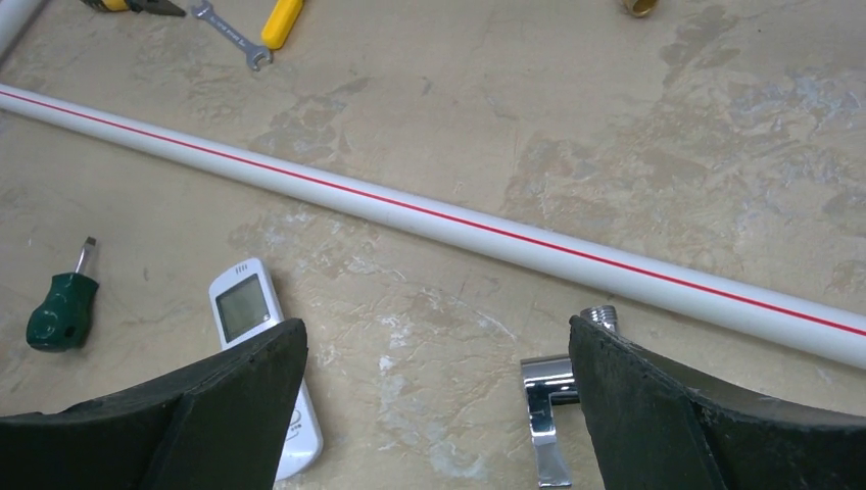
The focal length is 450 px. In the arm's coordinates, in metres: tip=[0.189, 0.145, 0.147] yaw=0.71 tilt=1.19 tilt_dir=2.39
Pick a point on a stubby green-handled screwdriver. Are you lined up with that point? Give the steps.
Stubby green-handled screwdriver: at (58, 326)
Going straight down, the gripper lands at: (495, 370)
Gap right in the image ≈ -0.318 m
Gap up in the image ≈ 0.038 m
Image right, in the arm's axes = (cos(yaw), sin(yaw)) = (cos(0.71), sin(0.71)) = (0.758, 0.652)
Image up, in the arm's axes = (-sin(yaw), cos(yaw)) = (-0.652, 0.758)
Move = gap right × image right + gap up × image up = -0.318 × (0.758, 0.652) + 0.038 × (-0.652, 0.758) = (-0.266, -0.179) m
Goal = tip + move = (0.189, 0.145) + (-0.266, -0.179) = (-0.077, -0.034) m
Length of the move = √((-0.266)² + (-0.179)²) = 0.321 m
Lined up (within 0.02 m)? 0.321 ≥ 0.02, so no
